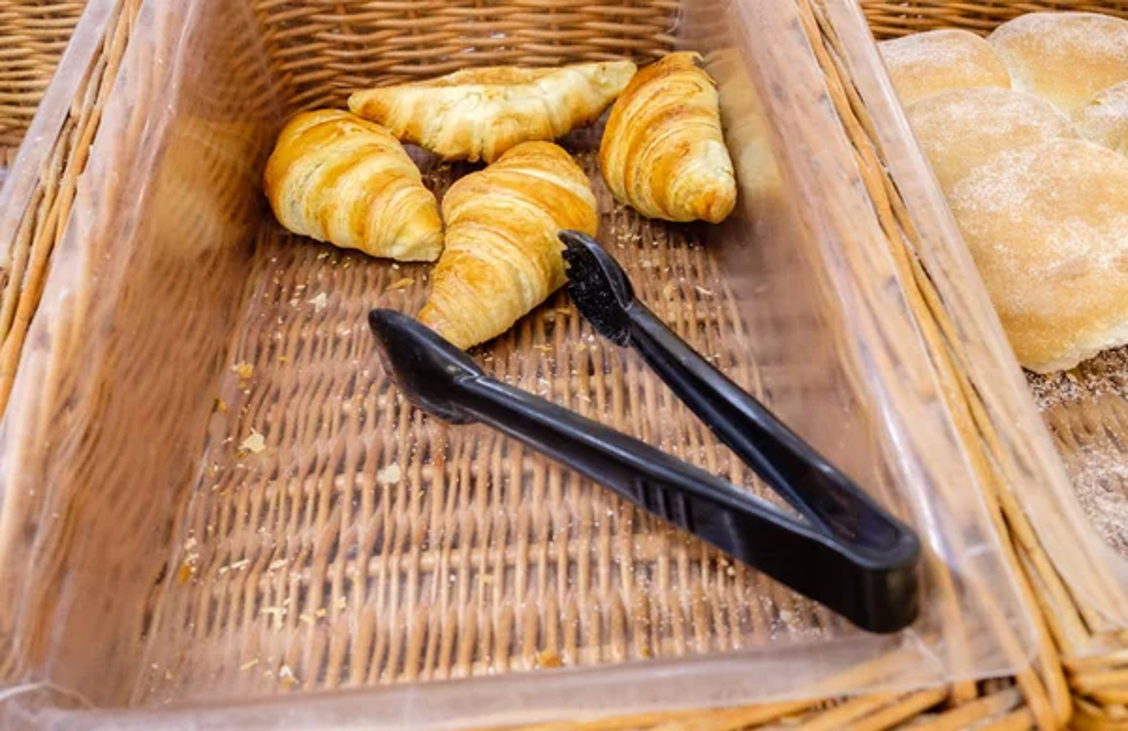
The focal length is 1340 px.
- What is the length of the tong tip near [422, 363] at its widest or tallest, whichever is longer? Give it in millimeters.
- 62 millimeters.
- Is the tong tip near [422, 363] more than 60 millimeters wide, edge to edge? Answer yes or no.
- No.
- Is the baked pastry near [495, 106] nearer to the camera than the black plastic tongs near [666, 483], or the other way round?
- The black plastic tongs.
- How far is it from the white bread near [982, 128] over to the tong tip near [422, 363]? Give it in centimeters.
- 29 centimeters.
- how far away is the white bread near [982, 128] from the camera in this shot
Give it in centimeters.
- 64 centimeters.
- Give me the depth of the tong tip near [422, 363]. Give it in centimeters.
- 56 centimeters.
